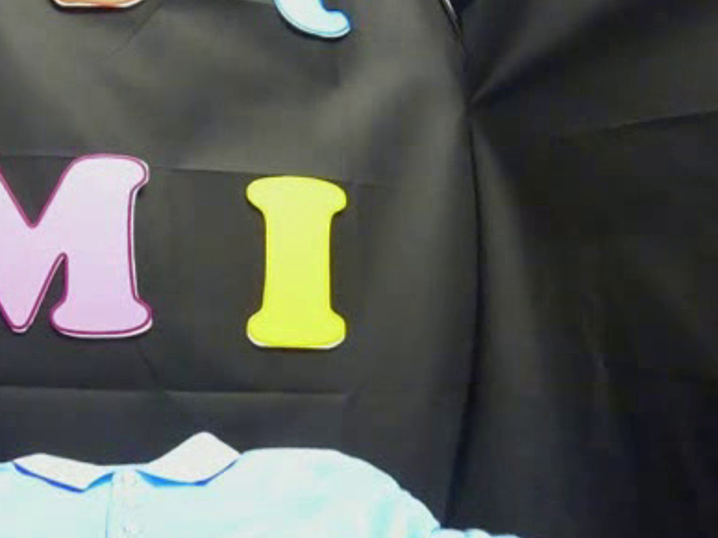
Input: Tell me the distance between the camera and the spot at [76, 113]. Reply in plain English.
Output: 84.9 cm.
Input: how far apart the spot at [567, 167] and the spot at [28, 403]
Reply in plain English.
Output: About 95.3 cm.
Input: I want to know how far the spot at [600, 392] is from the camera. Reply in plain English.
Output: 89.9 cm from the camera.
